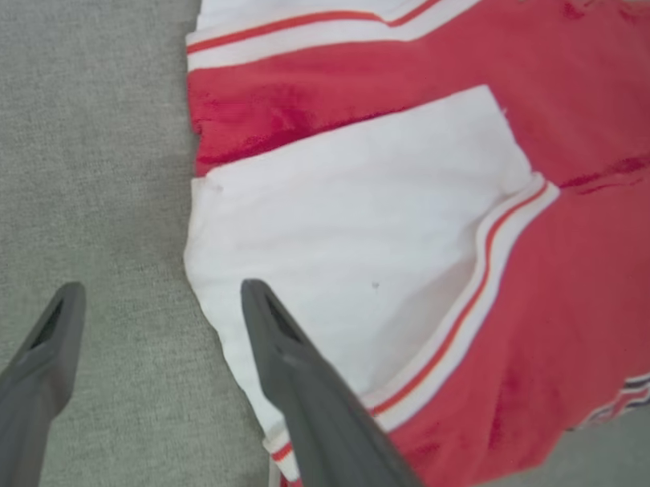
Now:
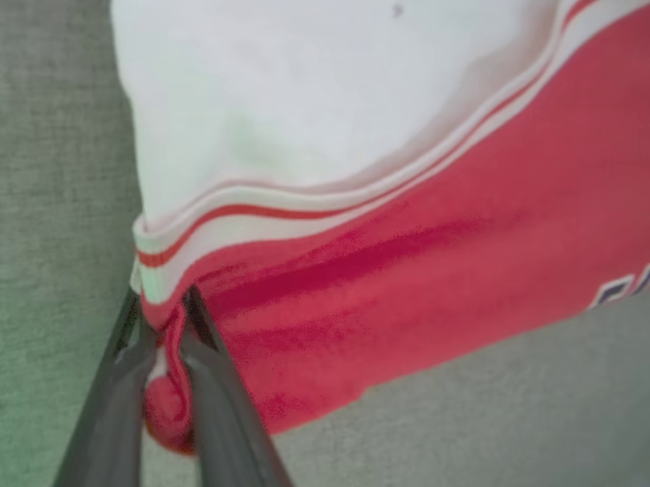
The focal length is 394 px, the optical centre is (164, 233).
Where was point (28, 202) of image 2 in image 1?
[152, 424]
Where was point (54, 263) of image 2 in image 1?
[168, 455]
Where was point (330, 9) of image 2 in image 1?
[294, 296]
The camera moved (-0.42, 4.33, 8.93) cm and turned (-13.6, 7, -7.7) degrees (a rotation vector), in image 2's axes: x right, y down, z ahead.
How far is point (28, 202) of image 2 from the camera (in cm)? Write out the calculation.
In image 1: (152, 424)
Lens distortion: small
Without the rotation = (152, 424) rotated by (13.6, -7, 7.7) degrees = (88, 314)
Disparity in y = 314 - 202 = 112 px
Pixels from centre = 314 - 233 = 81 px
Depth = (focal length * move down - pixels from centre * move ahead) / disparity = (394 * 4.33 - 81 * 8.93) / 112 = (1706.02 - 723.33) / 112 = 982.69 / 112 = 8.8 cm
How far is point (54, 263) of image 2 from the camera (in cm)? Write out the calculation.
In image 1: (168, 455)
Lens distortion: small
Without the rotation = (168, 455) rotated by (13.6, -7, 7.7) degrees = (100, 342)
Disparity in y = 342 - 263 = 79 px
Pixels from centre = 342 - 233 = 109 px
Depth = (focal length * move down - pixels from centre * move ahead) / disparity = (394 * 4.33 - 109 * 8.93) / 79 = (1706.02 - 973.37) / 79 = 732.65 / 79 = 9.3 cm
